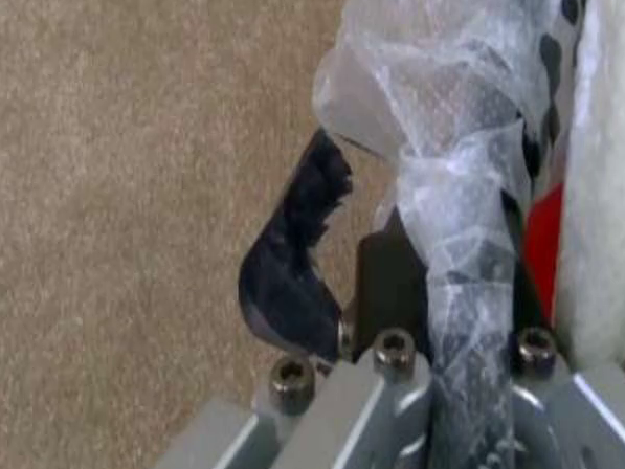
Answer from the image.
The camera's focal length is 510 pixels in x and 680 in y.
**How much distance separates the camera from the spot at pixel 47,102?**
44.6 cm

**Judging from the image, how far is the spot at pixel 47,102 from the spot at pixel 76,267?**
11.1 cm

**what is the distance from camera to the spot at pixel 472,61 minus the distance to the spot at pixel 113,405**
-27.6 cm

